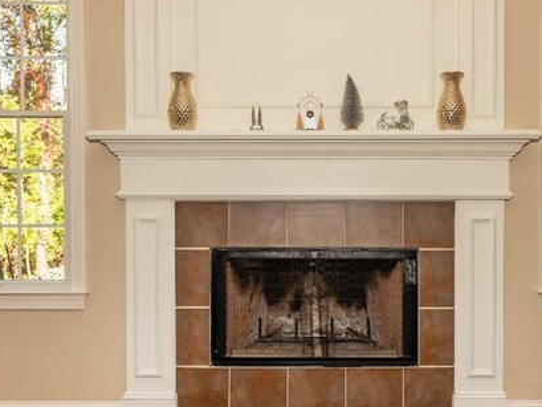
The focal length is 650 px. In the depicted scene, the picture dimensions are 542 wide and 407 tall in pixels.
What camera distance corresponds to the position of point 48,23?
3.71m

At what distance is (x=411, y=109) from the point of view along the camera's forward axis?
3.43 m

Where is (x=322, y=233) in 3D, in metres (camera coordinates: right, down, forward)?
(0.28, 0.16, 3.44)

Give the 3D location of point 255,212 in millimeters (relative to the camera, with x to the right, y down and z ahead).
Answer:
(-83, 51, 3481)

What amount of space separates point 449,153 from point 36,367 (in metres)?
2.50

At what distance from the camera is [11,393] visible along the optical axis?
3613 mm

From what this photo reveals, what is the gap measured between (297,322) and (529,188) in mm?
1459

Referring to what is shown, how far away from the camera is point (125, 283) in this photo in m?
3.56

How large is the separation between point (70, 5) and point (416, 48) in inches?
73.1

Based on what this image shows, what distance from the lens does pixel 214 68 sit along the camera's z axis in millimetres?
3517

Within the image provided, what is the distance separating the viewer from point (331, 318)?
351 cm

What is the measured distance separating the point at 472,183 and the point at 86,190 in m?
2.06

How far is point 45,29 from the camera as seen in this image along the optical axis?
146 inches

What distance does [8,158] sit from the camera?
3736 mm

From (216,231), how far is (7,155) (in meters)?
1.26

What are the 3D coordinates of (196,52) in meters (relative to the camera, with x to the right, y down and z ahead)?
(-0.39, -0.80, 3.52)

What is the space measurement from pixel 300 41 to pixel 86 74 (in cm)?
116

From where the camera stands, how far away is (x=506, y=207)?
3.40 meters
